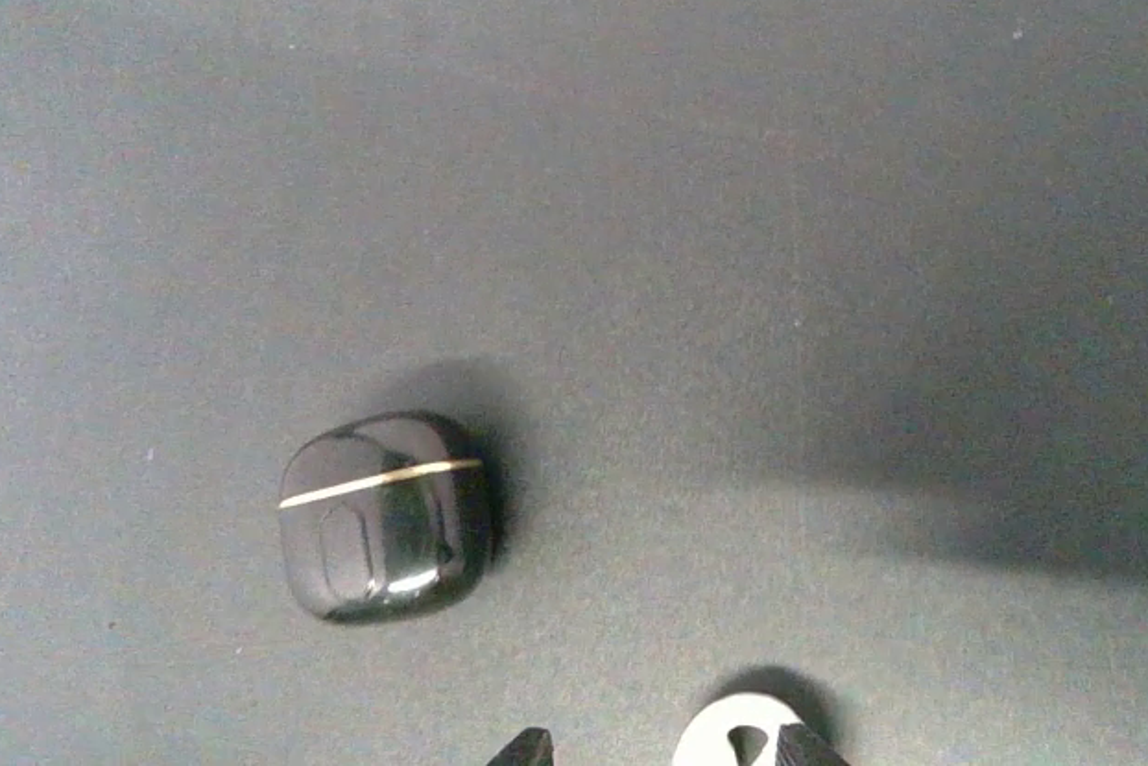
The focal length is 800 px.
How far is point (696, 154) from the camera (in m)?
0.167
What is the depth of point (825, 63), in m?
0.156
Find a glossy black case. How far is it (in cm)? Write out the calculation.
Pixel: (388, 543)
Opposite edges: (372, 417), (397, 615)
Size in the image = √((397 - 372)² + (615 - 417)²) = 200 px
Physical size ≈ 4.2 cm
Distance from the camera = focal length × physical size / size in the image = 800 × 4.2 / 200 = 16.8 cm
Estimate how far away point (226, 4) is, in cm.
24.9
